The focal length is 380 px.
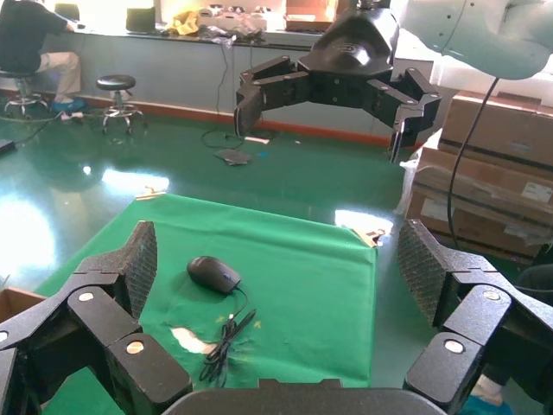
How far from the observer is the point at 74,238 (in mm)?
2120

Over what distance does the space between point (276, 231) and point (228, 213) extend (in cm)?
13.0

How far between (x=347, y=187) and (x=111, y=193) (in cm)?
166.2

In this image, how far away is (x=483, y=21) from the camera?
53.4 centimetres

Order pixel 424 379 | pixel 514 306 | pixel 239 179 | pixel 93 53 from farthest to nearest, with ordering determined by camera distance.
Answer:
pixel 93 53
pixel 239 179
pixel 514 306
pixel 424 379

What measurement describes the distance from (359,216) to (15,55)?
139.35 inches

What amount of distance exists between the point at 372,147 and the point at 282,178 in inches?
41.21

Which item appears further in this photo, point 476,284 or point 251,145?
point 251,145

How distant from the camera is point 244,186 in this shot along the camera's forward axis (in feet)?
8.728

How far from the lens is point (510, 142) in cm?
194.2

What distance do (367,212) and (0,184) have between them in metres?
2.576

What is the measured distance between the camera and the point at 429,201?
2187 mm

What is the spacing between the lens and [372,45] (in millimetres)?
358

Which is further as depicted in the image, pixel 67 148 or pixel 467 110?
pixel 67 148

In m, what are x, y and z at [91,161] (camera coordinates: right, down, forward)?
(-1.494, -0.372, 2.943)

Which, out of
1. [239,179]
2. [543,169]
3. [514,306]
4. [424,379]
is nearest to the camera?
[424,379]

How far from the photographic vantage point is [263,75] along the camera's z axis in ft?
1.106

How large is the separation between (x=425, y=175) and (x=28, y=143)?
3.197 m

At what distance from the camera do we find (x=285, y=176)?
280.2 cm

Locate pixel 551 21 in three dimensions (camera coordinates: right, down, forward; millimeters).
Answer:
(361, -245, 515)

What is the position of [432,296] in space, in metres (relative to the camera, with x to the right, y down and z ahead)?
(0.053, 0.031, 0.130)

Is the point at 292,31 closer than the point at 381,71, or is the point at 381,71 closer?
the point at 381,71

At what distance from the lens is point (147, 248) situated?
142 millimetres
